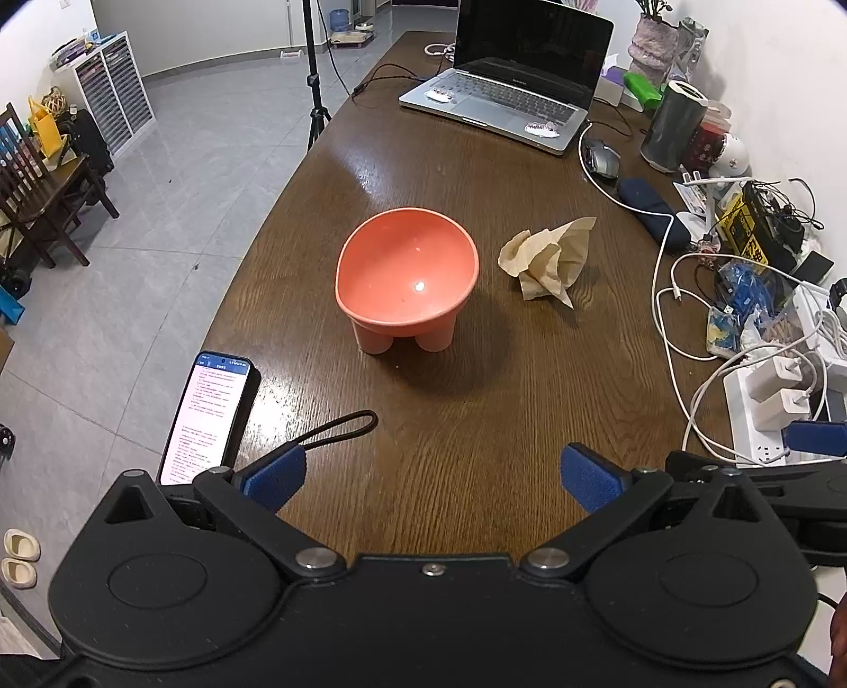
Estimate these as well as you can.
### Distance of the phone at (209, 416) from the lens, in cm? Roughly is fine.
approximately 36 centimetres

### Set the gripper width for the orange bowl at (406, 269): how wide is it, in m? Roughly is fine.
approximately 0.13 metres

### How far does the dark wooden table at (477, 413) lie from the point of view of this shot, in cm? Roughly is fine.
approximately 38 centimetres

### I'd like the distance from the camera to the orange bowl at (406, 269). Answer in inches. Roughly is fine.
approximately 16 inches

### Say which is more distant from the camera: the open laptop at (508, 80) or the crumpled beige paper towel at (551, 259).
the open laptop

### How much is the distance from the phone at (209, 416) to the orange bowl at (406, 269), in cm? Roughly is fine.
approximately 26 centimetres

